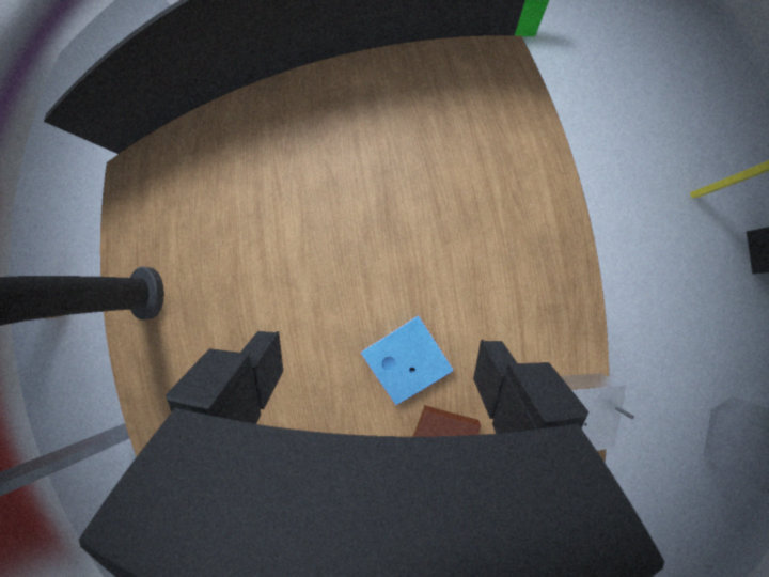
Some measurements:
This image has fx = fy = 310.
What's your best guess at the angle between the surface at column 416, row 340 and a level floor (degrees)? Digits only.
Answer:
0
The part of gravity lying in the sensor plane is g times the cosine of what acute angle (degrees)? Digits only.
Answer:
83
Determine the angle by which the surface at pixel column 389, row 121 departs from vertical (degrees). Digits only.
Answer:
90
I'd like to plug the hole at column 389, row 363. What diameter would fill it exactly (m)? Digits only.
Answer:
0.018
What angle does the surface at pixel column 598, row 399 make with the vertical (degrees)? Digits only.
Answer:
90
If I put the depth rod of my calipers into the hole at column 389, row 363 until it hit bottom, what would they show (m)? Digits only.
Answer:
0.006
